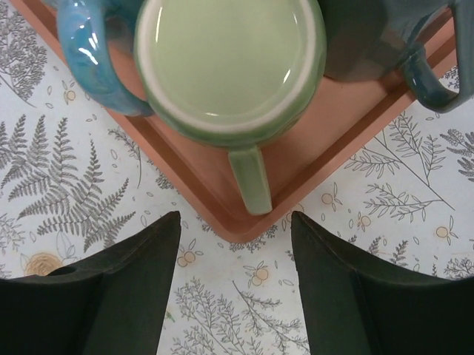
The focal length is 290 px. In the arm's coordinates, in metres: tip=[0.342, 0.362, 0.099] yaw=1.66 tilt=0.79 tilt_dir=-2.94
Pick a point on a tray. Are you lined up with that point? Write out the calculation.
Tray: at (346, 114)
Where the gripper would land, going straight down: (245, 199)
Error right in the image ≈ 0.068 m
Error up in the image ≈ 0.059 m
Image right, in the arm's axes = (cos(yaw), sin(yaw)) = (cos(1.66), sin(1.66)) = (-0.089, 0.996)
Image up, in the arm's axes = (-sin(yaw), cos(yaw)) = (-0.996, -0.089)
Move = error right · image right + error up · image up = 0.068 · (-0.089, 0.996) + 0.059 · (-0.996, -0.089) = (-0.065, 0.062) m
Goal = tip + move = (0.342, 0.362) + (-0.065, 0.062) = (0.277, 0.424) m
Length of the move = √((-0.065)² + 0.062²) = 0.090 m
Lined up (within 0.02 m)? 0.090 ≥ 0.02, so no
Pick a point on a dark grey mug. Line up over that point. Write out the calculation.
Dark grey mug: at (375, 36)
Where the gripper would land, going straight down: (245, 199)
Error right in the image ≈ 0.066 m
Error up in the image ≈ 0.086 m
Image right, in the arm's axes = (cos(yaw), sin(yaw)) = (cos(1.66), sin(1.66)) = (-0.089, 0.996)
Image up, in the arm's axes = (-sin(yaw), cos(yaw)) = (-0.996, -0.089)
Move = error right · image right + error up · image up = 0.066 · (-0.089, 0.996) + 0.086 · (-0.996, -0.089) = (-0.092, 0.058) m
Goal = tip + move = (0.342, 0.362) + (-0.092, 0.058) = (0.250, 0.420) m
Length of the move = √((-0.092)² + 0.058²) = 0.109 m
Lined up before the move (within 0.02 m)? 0.109 ≥ 0.02, so no
